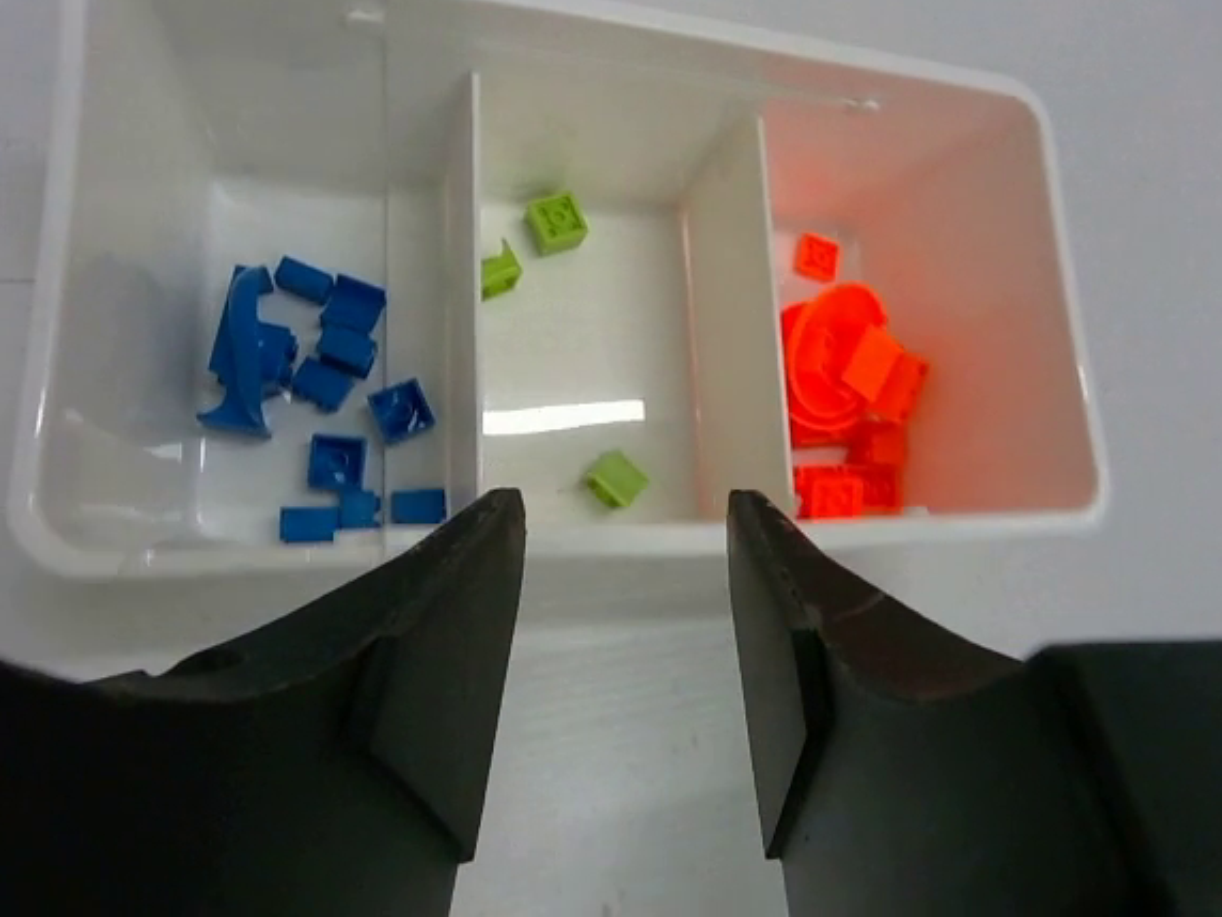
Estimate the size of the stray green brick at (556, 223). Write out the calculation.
Real size: about 1.9 cm
Opposite edges: (547, 196), (565, 249)
Size in the image = sqrt((565 - 547)^2 + (249 - 196)^2) = 56 px
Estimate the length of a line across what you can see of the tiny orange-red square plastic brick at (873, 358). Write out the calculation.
Real size: about 2.2 cm
Opposite edges: (857, 391), (886, 334)
Size in the image = sqrt((886 - 857)^2 + (391 - 334)^2) = 64 px
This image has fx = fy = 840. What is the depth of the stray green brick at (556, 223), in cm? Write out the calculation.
Distance = focal length * real size / size in the image = 840 * 1.9 / 56 = 28.5 cm
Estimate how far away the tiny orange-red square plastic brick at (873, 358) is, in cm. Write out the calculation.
Distance = focal length * real size / size in the image = 840 * 2.2 / 64 = 28.9 cm
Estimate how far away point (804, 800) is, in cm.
7.7
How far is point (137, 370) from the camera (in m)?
0.204
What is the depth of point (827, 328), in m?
0.282
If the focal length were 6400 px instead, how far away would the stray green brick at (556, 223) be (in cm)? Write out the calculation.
Distance = focal length * real size / size in the image = 6400 * 1.9 / 56 = 217.1 cm
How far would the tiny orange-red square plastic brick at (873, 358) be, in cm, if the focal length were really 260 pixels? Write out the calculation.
Distance = focal length * real size / size in the image = 260 * 2.2 / 64 = 8.9 cm
